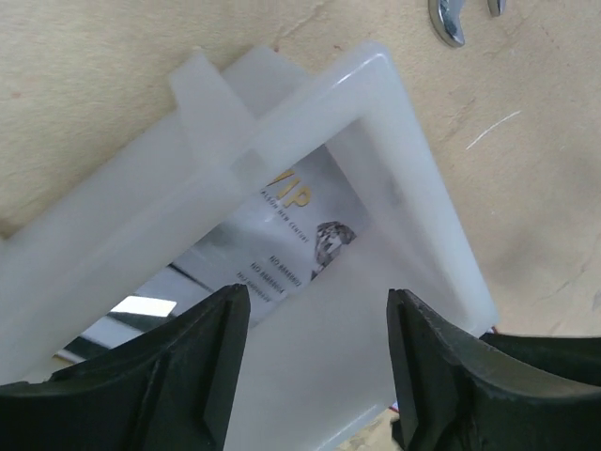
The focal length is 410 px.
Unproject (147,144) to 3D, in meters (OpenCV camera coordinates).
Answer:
(-0.051, -0.028, 0.143)

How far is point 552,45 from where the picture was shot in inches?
7.48

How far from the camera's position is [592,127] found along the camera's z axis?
23.3 cm

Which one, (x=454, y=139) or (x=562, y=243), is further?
(x=562, y=243)

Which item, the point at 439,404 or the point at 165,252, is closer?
the point at 439,404

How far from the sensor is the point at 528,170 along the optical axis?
232mm

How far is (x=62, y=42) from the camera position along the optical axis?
12.7cm

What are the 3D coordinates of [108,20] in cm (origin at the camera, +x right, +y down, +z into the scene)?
(-5.8, -6.2, 12.8)

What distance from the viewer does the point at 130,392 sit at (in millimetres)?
66

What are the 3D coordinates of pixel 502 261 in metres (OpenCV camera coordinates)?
(0.142, 0.025, 0.272)

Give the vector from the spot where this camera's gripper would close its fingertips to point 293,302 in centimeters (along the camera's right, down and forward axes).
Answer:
(-1.0, 1.3, 5.5)

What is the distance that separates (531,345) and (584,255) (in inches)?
8.02

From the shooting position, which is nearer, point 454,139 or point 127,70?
point 127,70

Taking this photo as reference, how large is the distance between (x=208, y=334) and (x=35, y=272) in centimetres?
6.2

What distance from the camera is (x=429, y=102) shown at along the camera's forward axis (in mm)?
183

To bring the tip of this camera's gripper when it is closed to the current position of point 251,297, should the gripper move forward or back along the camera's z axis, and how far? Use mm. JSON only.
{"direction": "forward", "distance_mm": 50}

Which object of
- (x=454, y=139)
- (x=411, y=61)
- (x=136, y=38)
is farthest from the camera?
(x=454, y=139)

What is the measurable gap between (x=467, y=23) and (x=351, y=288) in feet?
0.422

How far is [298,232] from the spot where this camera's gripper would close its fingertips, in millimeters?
47

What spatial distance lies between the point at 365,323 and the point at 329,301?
24 mm

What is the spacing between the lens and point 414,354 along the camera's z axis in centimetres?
10.0

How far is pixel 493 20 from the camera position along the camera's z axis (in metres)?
0.172

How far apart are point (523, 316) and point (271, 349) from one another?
0.796ft

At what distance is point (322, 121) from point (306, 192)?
81 mm

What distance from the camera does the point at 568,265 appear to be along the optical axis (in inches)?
12.24

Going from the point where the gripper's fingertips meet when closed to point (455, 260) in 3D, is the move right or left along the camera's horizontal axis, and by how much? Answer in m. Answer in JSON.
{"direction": "right", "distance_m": 0.048}

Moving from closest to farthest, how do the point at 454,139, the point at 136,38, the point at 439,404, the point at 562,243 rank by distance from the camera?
the point at 439,404 → the point at 136,38 → the point at 454,139 → the point at 562,243
